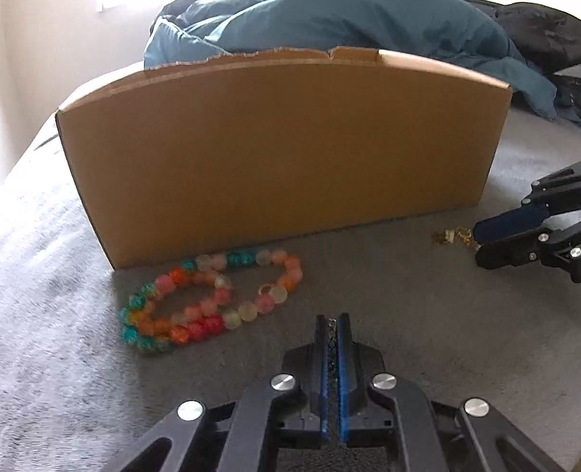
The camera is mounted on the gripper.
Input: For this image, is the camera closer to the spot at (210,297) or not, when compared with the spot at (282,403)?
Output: No.
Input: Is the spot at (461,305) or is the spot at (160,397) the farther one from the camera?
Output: spot at (461,305)
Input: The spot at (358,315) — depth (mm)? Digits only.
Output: 142
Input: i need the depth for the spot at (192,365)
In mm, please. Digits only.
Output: 122
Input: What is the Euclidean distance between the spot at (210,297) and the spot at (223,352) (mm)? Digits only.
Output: 35
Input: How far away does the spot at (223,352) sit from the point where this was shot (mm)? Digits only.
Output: 128
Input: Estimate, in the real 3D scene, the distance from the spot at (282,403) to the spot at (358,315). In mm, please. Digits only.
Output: 79
